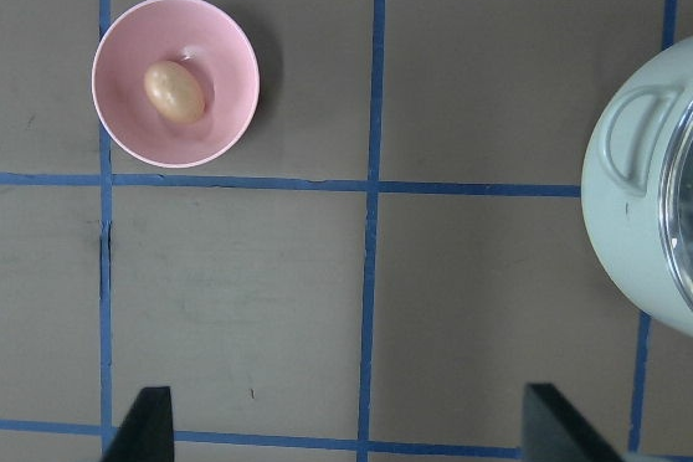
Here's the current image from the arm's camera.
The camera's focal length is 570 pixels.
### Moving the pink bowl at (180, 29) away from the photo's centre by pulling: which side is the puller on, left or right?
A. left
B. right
A

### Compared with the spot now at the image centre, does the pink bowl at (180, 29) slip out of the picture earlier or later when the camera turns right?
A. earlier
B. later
A

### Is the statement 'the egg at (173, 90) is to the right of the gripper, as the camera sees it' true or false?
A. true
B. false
B

